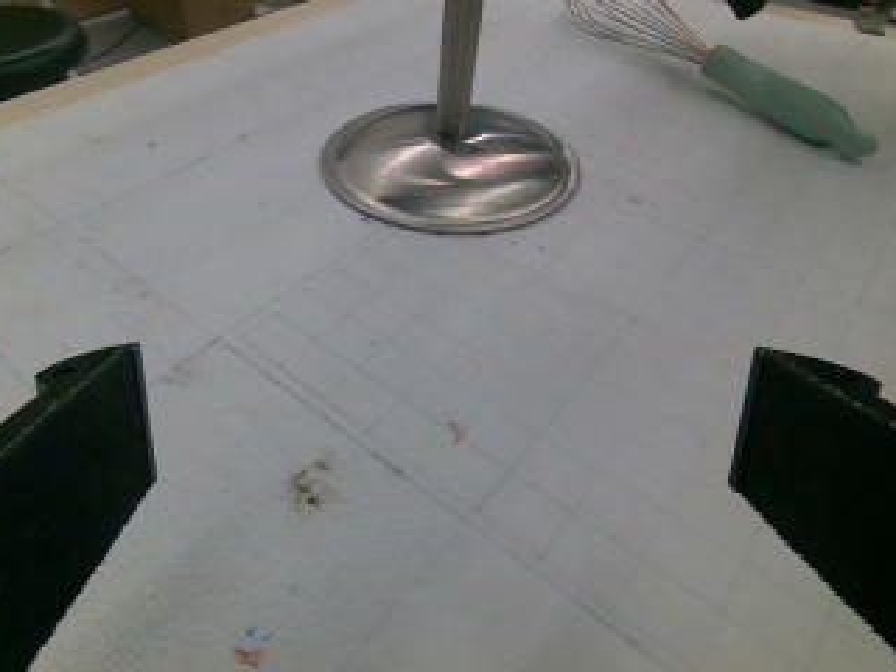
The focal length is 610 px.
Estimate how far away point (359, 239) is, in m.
0.309
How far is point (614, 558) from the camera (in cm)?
18.7
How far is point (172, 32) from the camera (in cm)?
201.2
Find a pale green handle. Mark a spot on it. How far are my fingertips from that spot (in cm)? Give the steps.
Where the fingertips would meet: pixel (432, 376), depth ≈ 11.4 cm
Pale green handle: pixel (793, 105), depth ≈ 39.0 cm
Forward = object depth - fingertip depth = 39.0 - 11.4 = 27.6 cm
Right of the fingertips ≈ 25.7 cm
Down from the fingertips ≈ -15.7 cm
Distance = √(forward² + right² + down²) = √(27.6² + 25.7² + (-15.7)²) = 40.9 cm
